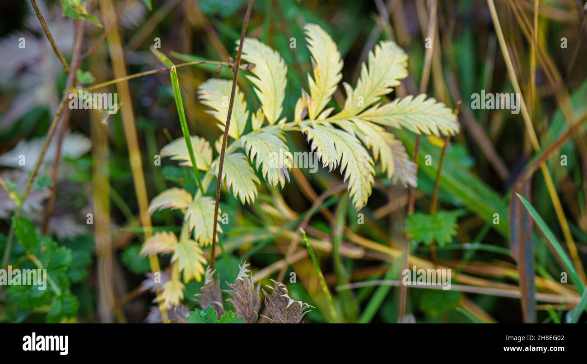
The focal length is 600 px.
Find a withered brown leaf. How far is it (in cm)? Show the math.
Location: (244, 295)
Opposite edges: (239, 265), (249, 323)
Size in the image = sqrt((249 - 239)^2 + (323 - 265)^2) = 59 px
Physical size: about 2.1 cm
Distance from the camera = focal length * physical size / size in the image = 600 * 2.1 / 59 = 21.4 cm
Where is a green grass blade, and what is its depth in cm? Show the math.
Location: (185, 125)
Opposite edges: (161, 53), (202, 195)
Size in the image = sqrt((202 - 161)^2 + (195 - 53)^2) = 148 px
Physical size: about 5.2 cm
Distance from the camera = focal length * physical size / size in the image = 600 * 5.2 / 148 = 21.1 cm
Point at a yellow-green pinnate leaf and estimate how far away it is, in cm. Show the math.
Location: (416, 115)
Opposite edges: (363, 112), (458, 122)
Size in the image = sqrt((458 - 363)^2 + (122 - 112)^2) = 96 px
Physical size: about 3.6 cm
Distance from the camera = focal length * physical size / size in the image = 600 * 3.6 / 96 = 22.5 cm
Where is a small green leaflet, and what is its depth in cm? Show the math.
Location: (211, 317)
Opposite edges: (188, 316), (244, 320)
Size in the image = sqrt((244 - 188)^2 + (320 - 316)^2) = 56 px
Physical size: about 1.9 cm
Distance from the camera = focal length * physical size / size in the image = 600 * 1.9 / 56 = 20.4 cm
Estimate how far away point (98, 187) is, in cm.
31.9
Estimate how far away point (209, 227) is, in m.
0.21
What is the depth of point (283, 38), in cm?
31.6
